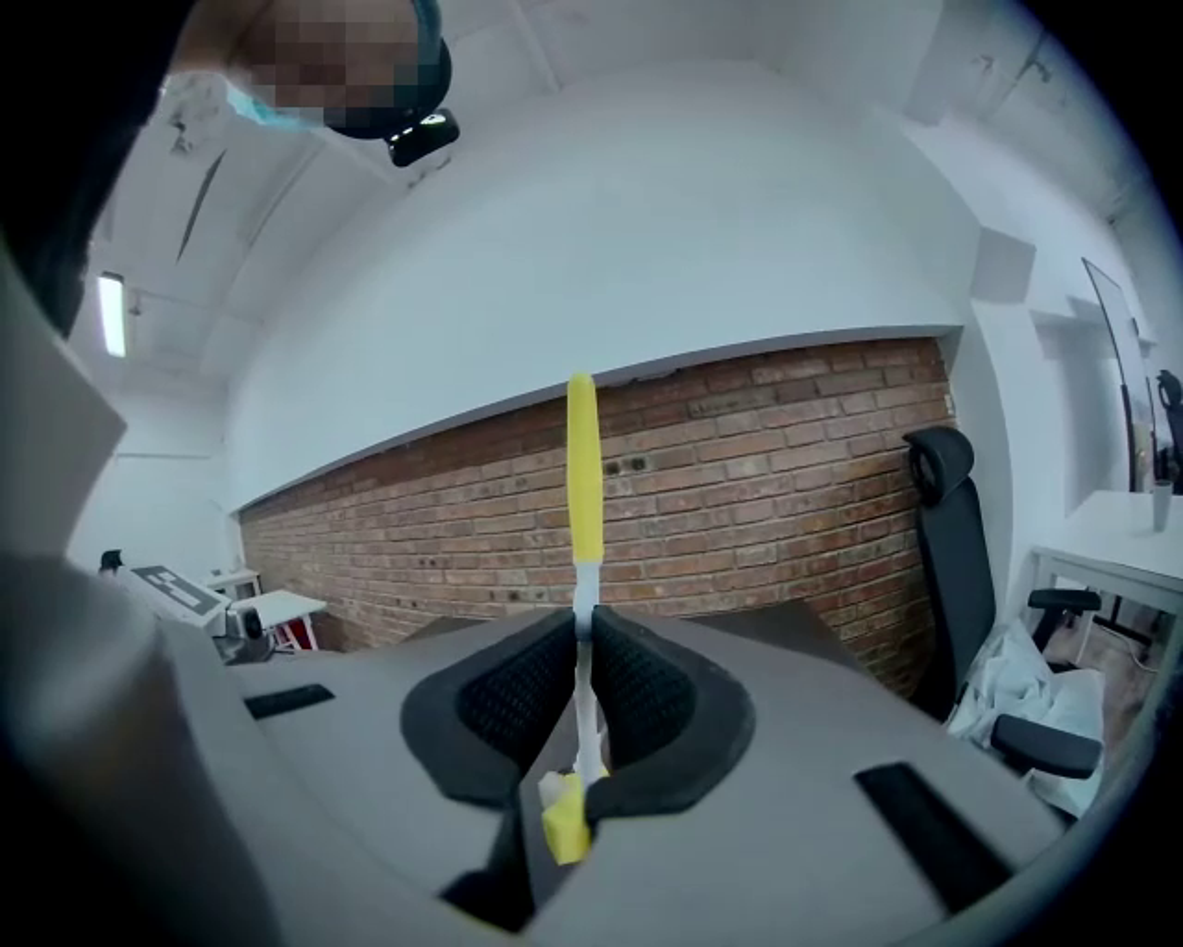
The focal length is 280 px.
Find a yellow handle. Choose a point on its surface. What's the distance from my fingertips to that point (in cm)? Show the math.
Where the fingertips would meet: pixel (575, 599), depth: about 10.7 cm
Yellow handle: pixel (585, 474), depth: about 11.9 cm
Forward = object depth - fingertip depth = 11.9 - 10.7 = 1.2 cm
Right of the fingertips: about 0.4 cm
Down from the fingertips: about -5.1 cm
Distance = sqrt(forward^2 + right^2 + down^2) = sqrt(1.2^2 + 0.4^2 + (-5.1)^2) = 5.3 cm
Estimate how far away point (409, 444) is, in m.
0.951
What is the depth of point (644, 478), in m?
0.740
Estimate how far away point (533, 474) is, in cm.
82.1
